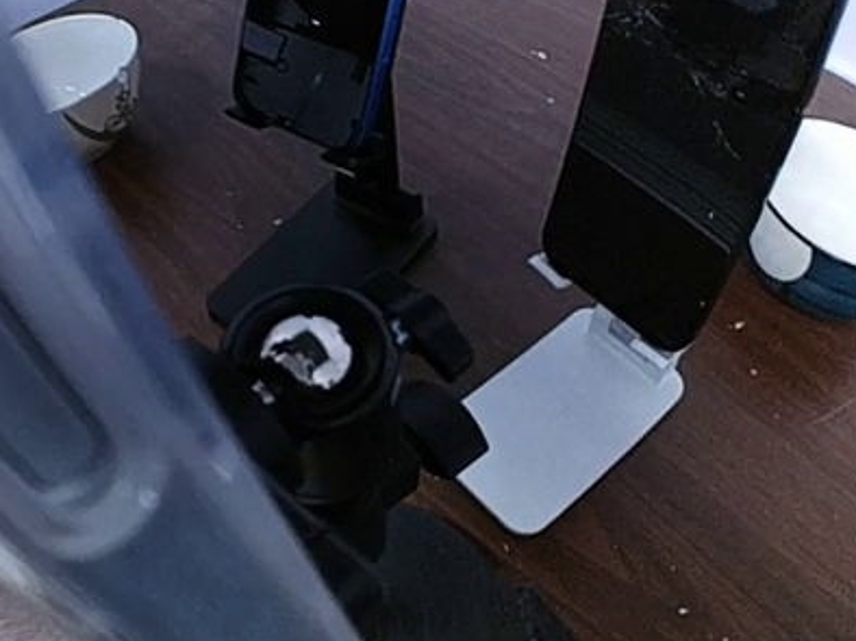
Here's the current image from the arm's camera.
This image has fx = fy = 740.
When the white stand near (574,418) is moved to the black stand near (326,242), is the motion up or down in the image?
Up.
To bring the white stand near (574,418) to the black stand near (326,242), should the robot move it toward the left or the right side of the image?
Left.
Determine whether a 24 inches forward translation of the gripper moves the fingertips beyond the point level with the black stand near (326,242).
Yep.
